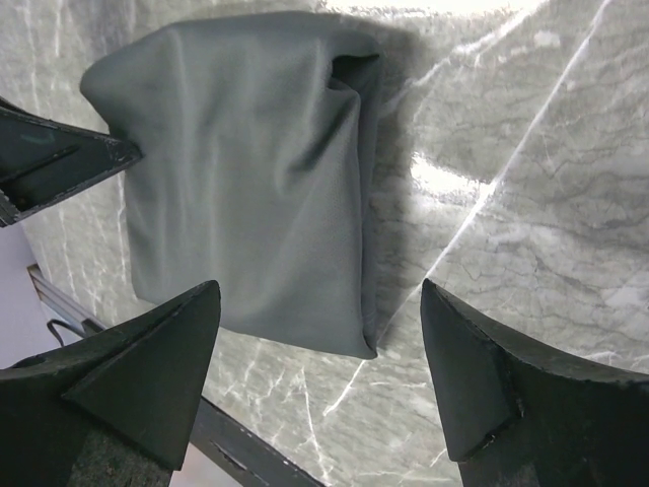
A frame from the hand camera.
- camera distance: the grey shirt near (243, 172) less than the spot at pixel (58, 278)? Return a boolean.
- true
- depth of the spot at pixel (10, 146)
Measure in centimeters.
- 23 centimeters
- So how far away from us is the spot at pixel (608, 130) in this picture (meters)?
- 0.14 meters
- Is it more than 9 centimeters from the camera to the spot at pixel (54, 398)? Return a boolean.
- false
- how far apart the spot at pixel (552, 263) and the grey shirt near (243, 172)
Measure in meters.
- 0.16 meters
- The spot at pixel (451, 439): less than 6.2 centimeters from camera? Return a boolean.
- false
